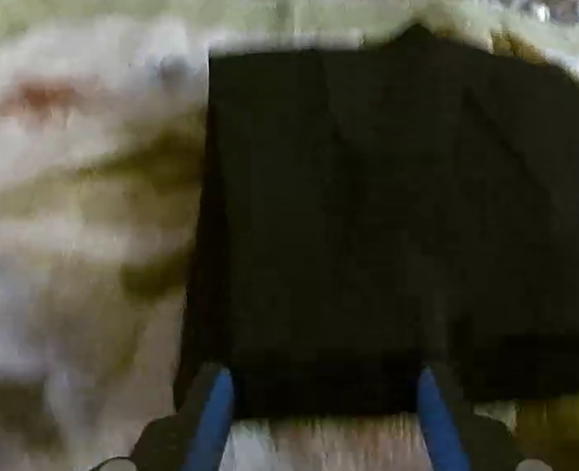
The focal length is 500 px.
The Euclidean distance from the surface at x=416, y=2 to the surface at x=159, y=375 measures 32.5 cm.
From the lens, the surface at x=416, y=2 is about 34.7 cm away.
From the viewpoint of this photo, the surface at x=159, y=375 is 15.8 cm away.
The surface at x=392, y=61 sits 23.0 cm from the camera.
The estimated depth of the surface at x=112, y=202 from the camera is 20.5 cm.
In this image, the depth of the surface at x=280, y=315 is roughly 13.2 cm.
